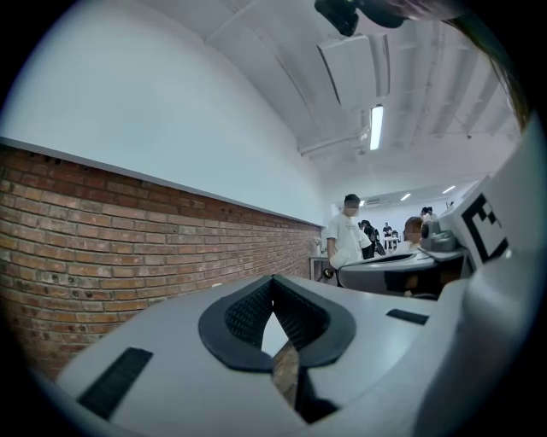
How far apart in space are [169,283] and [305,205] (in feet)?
6.72

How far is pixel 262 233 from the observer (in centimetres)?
131.9

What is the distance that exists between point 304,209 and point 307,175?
0.87m

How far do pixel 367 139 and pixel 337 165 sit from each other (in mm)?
1378

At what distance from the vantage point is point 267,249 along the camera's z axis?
4.409ft

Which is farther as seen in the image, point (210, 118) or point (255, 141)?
point (255, 141)

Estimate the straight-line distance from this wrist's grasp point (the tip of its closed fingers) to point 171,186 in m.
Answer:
0.76

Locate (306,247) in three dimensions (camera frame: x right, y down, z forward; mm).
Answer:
(664, 606, 2354)

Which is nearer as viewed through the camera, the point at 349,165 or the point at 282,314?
the point at 282,314

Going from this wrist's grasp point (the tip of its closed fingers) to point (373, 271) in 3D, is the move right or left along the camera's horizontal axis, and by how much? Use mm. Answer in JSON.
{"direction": "right", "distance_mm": 86}

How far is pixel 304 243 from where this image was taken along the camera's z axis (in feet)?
7.51

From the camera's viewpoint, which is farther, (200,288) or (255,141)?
(255,141)

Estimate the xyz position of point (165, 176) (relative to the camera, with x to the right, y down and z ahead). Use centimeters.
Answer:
(-51.1, -18.9, 50.5)

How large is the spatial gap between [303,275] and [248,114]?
8.006 ft

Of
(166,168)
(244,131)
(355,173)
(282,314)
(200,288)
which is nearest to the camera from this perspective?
(282,314)

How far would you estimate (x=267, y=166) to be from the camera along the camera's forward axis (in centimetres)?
128.5

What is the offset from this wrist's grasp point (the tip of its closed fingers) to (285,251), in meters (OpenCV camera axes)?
(0.186, 0.432, 1.569)

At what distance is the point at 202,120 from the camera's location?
67.6 centimetres

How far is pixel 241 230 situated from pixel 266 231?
0.36m

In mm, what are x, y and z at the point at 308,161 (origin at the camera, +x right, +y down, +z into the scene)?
(855, -1250, 2811)

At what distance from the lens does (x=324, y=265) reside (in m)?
3.20

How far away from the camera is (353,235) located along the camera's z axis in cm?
134.5

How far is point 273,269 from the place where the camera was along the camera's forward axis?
4.556ft

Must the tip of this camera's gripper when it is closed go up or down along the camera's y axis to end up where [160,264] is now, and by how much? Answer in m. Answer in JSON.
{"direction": "down", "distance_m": 0.209}

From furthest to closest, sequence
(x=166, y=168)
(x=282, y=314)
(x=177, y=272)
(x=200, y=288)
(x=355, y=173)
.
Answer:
(x=355, y=173), (x=200, y=288), (x=177, y=272), (x=166, y=168), (x=282, y=314)

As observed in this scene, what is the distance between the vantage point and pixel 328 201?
11.726ft

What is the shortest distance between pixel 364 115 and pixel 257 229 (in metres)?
2.34
